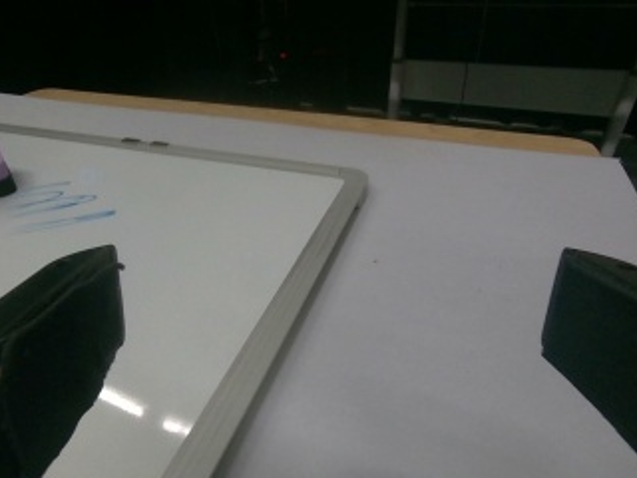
[request] distance camera the strokes seen at (60, 208)
[centimetres] A rough figure will do. Answer "None" if you can't see it.
[reply] 31 cm
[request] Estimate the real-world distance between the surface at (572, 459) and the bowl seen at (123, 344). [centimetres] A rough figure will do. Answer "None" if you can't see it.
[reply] None
[request] How far does the surface at (144, 52) lie from the point of view of this shot? [centimetres] A rough figure will do.
[reply] 170 cm
